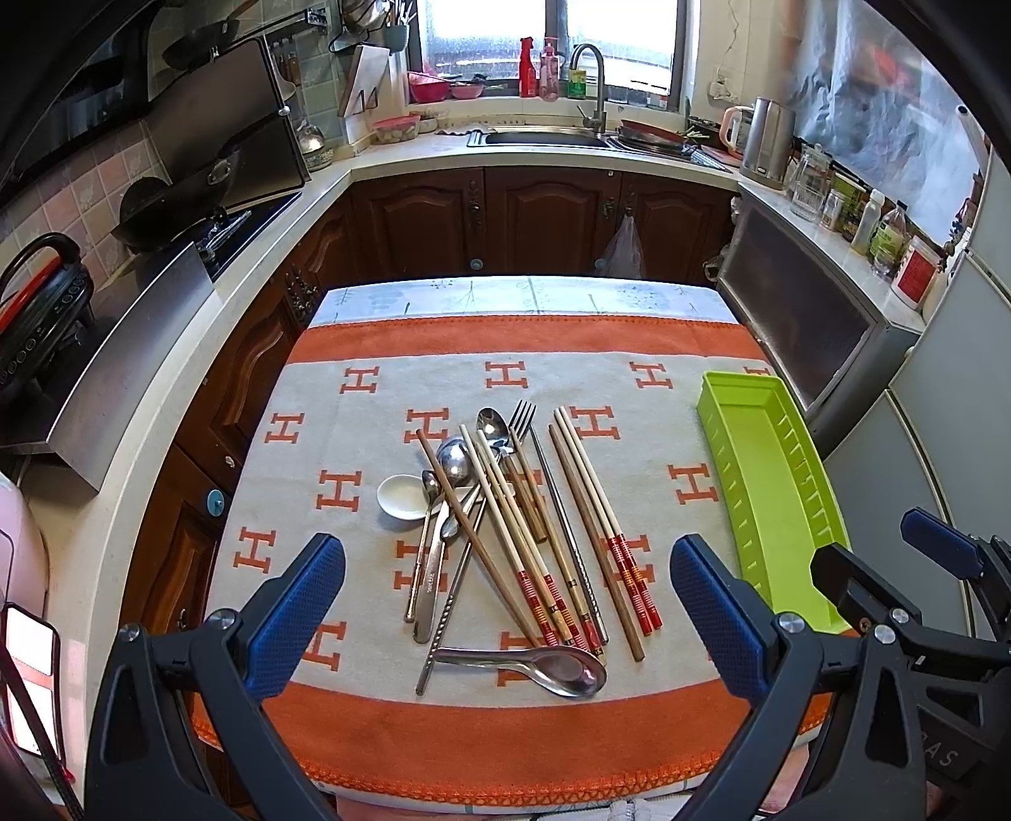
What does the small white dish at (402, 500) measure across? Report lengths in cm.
Roughly 4.3 cm.
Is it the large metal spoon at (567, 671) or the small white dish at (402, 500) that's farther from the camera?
The small white dish is deeper.
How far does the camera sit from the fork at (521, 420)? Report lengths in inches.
About 15.8 in from the camera.
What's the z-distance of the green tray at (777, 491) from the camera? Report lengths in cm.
Around 33.8 cm.
